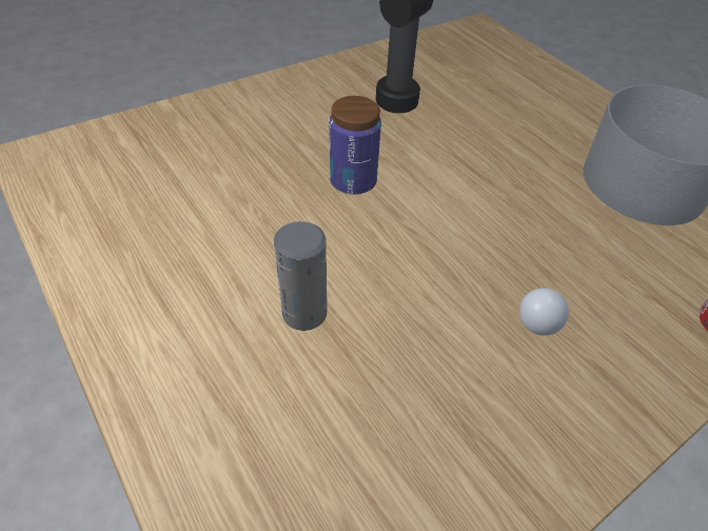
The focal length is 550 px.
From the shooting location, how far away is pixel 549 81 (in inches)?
41.23

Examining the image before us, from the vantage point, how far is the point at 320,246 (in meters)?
0.563

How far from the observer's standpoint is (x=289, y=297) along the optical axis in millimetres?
607

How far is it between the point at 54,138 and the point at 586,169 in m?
0.827

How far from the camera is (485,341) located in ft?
2.127

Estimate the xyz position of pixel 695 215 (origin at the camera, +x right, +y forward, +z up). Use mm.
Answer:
(509, 789, 75)

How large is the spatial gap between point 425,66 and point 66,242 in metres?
0.701

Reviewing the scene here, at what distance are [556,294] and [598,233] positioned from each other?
8.05 inches

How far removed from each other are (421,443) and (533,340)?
0.193 metres

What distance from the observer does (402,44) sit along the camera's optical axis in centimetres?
87.5

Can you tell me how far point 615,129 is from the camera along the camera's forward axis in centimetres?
75.5

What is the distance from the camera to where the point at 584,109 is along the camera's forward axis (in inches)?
38.92

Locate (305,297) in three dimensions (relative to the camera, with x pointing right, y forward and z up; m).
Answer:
(-0.053, 0.602, -0.035)

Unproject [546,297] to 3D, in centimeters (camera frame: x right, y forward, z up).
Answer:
(22.2, 62.3, -3.7)

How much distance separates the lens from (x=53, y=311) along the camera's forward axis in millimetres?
664

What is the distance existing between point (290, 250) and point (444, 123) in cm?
49.8

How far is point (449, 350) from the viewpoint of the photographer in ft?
2.098

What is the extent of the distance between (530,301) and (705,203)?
365 millimetres
